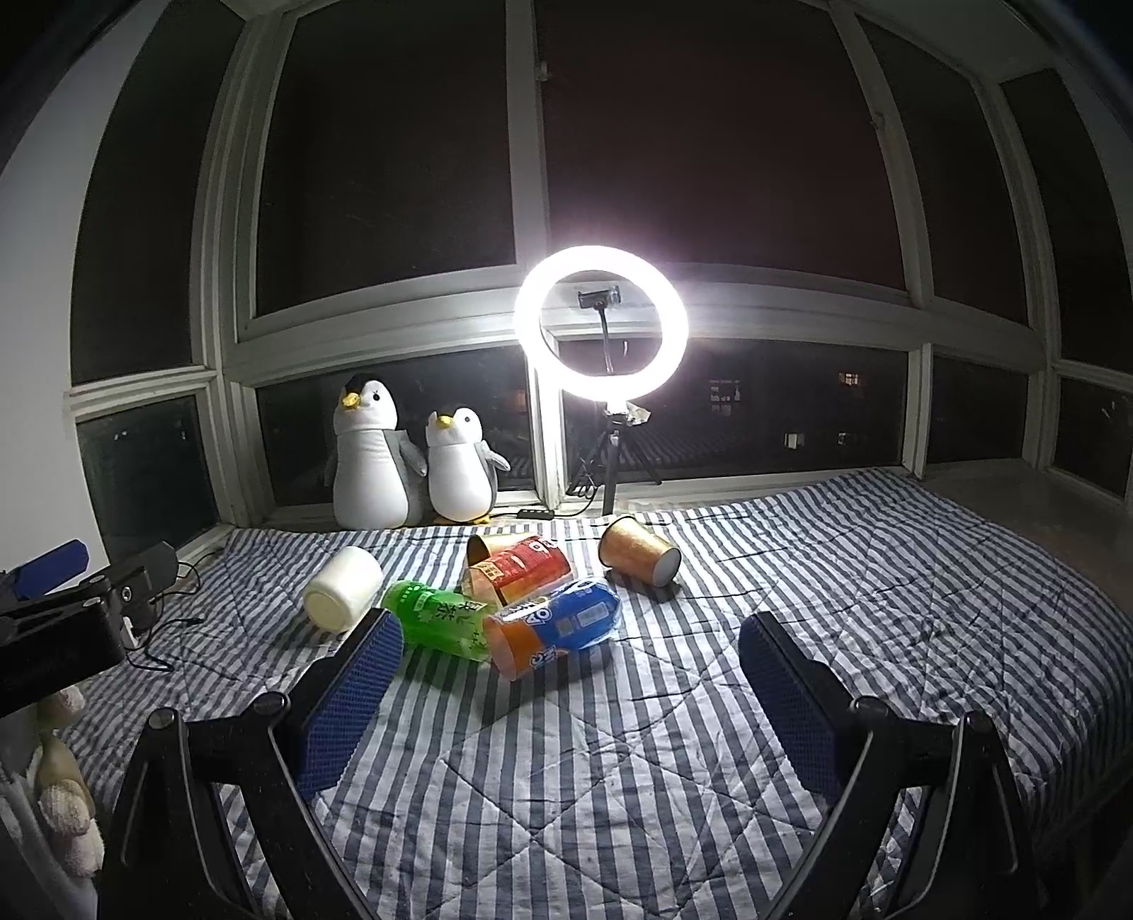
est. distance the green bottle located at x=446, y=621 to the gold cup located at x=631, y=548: 23.6 centimetres.
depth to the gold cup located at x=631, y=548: 52.1 centimetres.
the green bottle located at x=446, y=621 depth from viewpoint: 39.6 centimetres.
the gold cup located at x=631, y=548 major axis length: 10.2 centimetres.
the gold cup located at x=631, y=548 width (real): 5.9 centimetres.
